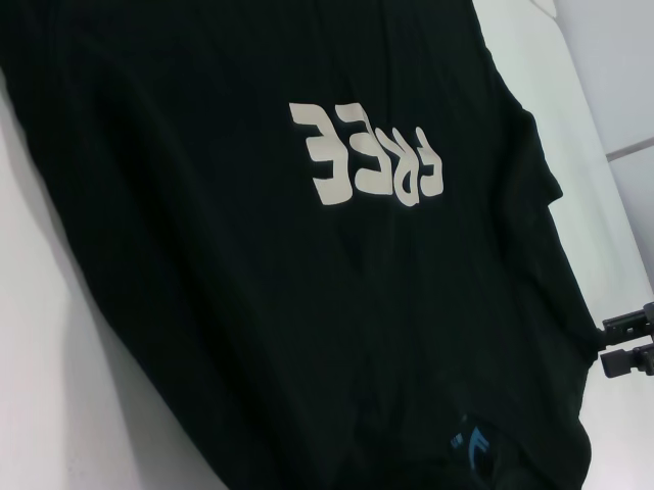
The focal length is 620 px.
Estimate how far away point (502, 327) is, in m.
0.414
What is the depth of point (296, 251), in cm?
26.0
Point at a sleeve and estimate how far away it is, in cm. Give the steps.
Location: (144, 288)
Opposite edges: (83, 270), (174, 231)
Size in the image = sqrt((174 - 83)**2 + (270 - 231)**2) = 99 px
Real size ~ 3.1 cm
Distance = focal length * real size / size in the image = 620 * 3.1 / 99 = 19.4 cm
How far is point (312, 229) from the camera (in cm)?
27.5
